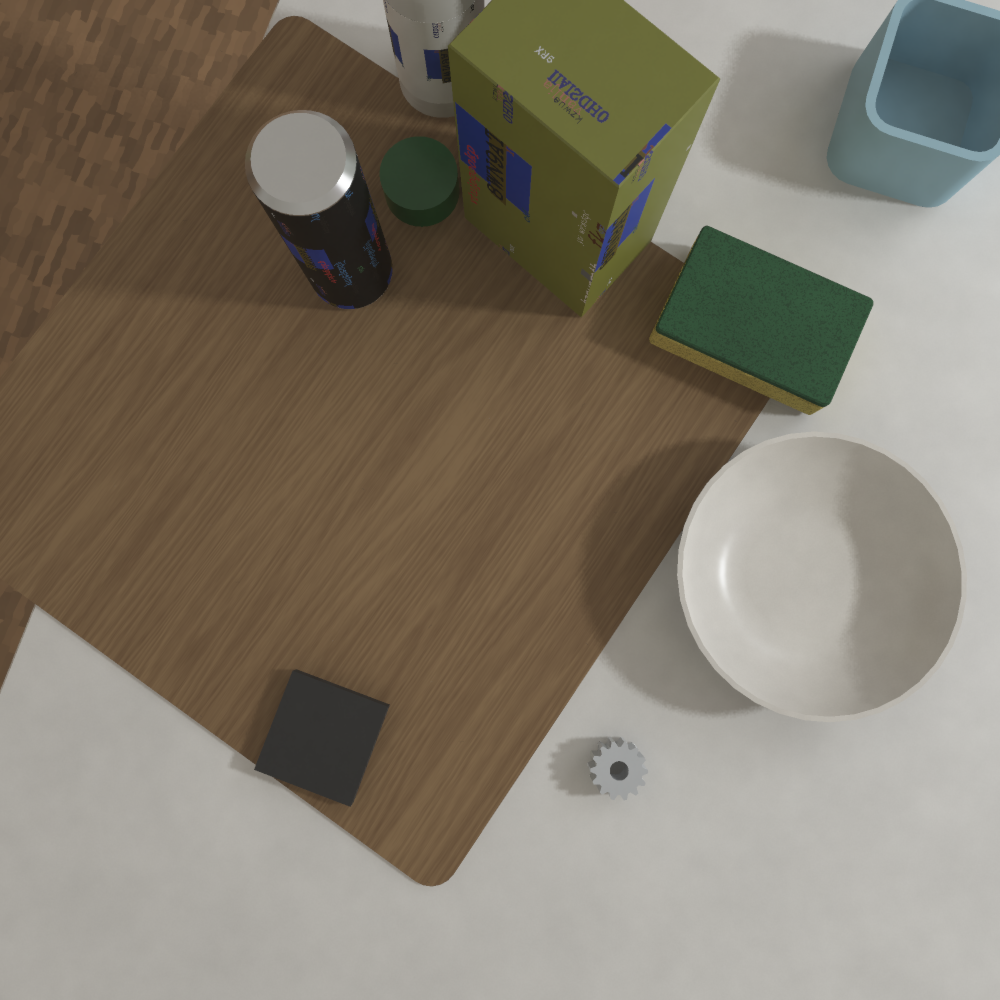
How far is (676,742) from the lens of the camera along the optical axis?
0.473 meters

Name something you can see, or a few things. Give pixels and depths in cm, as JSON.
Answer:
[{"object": "can", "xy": [321, 206], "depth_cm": 37.2}, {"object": "box", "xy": [572, 134], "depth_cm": 34.1}]

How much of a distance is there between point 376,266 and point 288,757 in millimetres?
292

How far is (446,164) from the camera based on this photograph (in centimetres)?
48.9

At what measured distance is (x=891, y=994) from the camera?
0.457m

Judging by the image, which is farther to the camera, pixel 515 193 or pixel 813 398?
pixel 813 398

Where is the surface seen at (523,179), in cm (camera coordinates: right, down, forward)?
(1.2, -16.2, 40.0)

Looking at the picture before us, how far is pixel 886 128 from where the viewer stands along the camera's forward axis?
0.458m

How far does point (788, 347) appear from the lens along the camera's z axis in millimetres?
470

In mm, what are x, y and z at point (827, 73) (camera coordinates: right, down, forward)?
(217, -282, 522)

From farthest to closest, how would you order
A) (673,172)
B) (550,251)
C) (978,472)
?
(978,472), (550,251), (673,172)

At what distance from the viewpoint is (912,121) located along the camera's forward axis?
51.5 cm

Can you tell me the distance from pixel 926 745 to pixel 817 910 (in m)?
0.117

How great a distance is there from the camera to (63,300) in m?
0.503

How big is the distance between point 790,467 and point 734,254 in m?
0.133

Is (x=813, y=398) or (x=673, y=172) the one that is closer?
(x=673, y=172)

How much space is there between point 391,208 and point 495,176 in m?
0.105

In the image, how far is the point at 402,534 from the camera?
48.5cm
